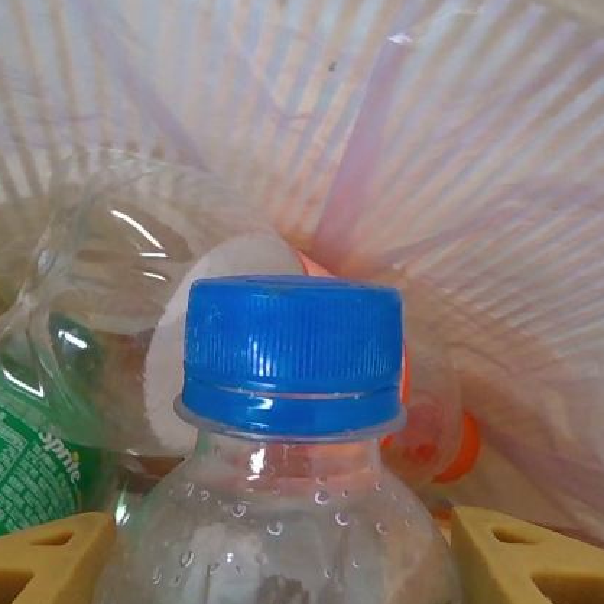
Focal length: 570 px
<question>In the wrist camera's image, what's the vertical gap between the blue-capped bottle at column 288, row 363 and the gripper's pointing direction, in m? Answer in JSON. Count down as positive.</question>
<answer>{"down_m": -0.039}</answer>
